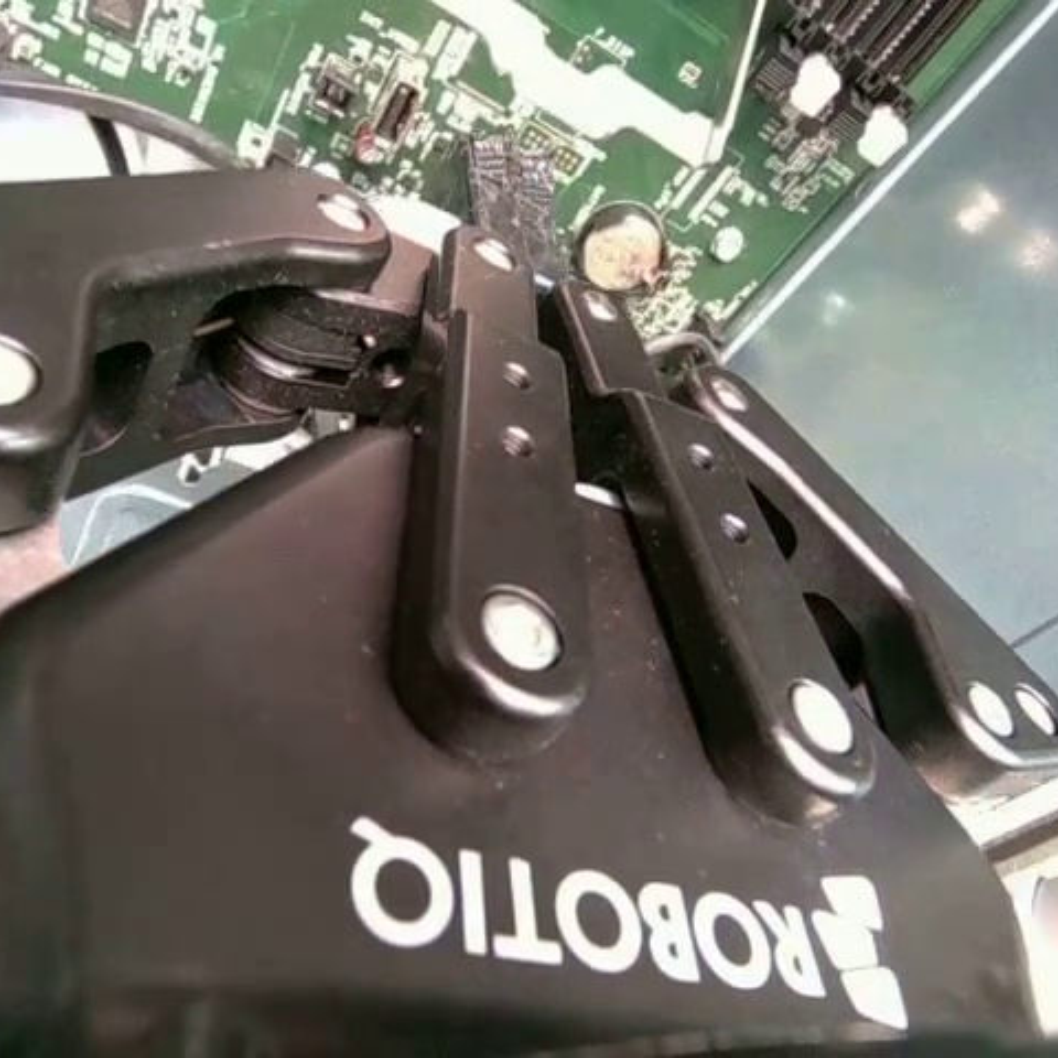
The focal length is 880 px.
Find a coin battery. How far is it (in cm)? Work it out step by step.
Pixel: (618, 247)
Endpoints: (578, 234), (667, 260)
Span in pixels = sqrt((667 - 578)^2 + (260 - 234)^2) = 93 px
Actual span: about 2.3 cm
Depth = focal length * actual span / span in pixels = 880 * 2.3 / 93 = 21.8 cm
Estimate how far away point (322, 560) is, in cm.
7.7
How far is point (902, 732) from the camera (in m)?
0.10
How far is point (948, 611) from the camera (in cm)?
10.9
